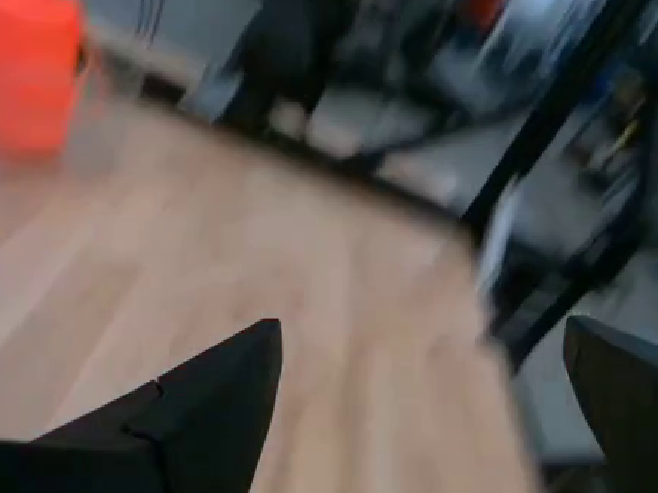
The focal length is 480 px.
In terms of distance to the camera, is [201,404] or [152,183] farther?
[152,183]

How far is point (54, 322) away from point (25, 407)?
0.214 ft

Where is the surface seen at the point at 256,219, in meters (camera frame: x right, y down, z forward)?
(-0.077, -0.030, 0.535)

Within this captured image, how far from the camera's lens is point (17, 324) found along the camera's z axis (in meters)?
0.338

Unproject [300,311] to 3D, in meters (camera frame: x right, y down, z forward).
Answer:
(-0.025, 0.060, 0.454)

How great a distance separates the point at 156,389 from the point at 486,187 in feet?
2.158

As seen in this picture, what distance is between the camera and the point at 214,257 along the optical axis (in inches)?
18.25

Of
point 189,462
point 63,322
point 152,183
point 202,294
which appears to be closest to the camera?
point 189,462

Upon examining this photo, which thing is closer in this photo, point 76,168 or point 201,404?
point 201,404

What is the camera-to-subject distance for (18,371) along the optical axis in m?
0.316

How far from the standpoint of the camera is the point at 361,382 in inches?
16.33

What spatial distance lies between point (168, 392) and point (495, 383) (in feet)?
1.546

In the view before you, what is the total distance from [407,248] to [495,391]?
21.6 centimetres

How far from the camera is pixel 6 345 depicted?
0.325 meters

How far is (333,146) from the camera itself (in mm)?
693

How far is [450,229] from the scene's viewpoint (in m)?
0.713

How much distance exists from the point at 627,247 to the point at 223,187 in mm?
580

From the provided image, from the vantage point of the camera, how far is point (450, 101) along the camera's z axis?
95.5 centimetres

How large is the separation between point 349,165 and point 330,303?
0.260 m

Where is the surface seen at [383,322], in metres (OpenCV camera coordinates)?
(0.057, 0.078, 0.488)

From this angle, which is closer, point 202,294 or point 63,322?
point 63,322

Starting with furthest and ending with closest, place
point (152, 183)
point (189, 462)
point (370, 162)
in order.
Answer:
point (370, 162) → point (152, 183) → point (189, 462)

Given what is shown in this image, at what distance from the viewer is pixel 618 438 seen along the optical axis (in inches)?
3.25
